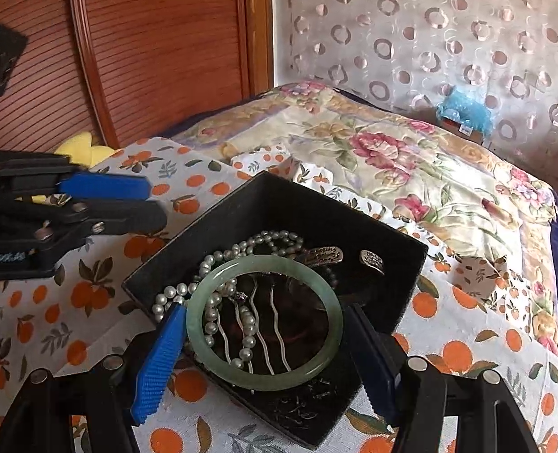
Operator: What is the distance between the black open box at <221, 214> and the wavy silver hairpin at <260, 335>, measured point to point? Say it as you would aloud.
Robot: eight centimetres
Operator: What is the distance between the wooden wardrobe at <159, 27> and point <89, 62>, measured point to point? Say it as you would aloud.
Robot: twenty-eight centimetres
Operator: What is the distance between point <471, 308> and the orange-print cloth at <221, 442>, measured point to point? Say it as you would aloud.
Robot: twenty centimetres
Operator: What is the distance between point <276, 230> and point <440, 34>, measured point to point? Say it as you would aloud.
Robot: one hundred eighty-five centimetres
